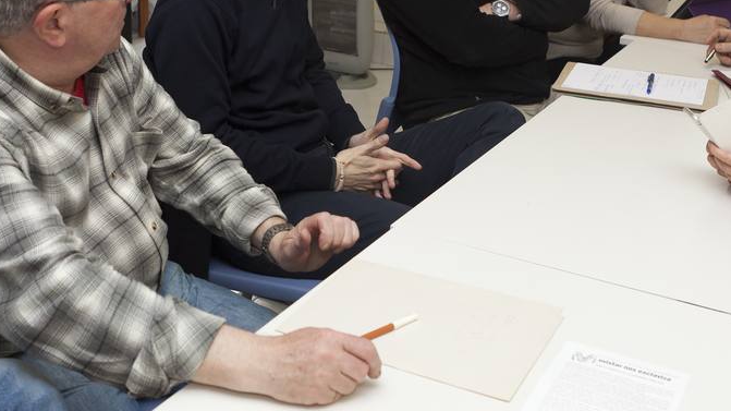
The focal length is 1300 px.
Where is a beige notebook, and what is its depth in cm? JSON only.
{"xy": [439, 329], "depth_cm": 142.6}
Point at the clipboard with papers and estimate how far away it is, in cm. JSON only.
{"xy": [636, 86], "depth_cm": 231.3}
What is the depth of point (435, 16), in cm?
250.4
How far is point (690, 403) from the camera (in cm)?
132.0
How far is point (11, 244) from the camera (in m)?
1.412
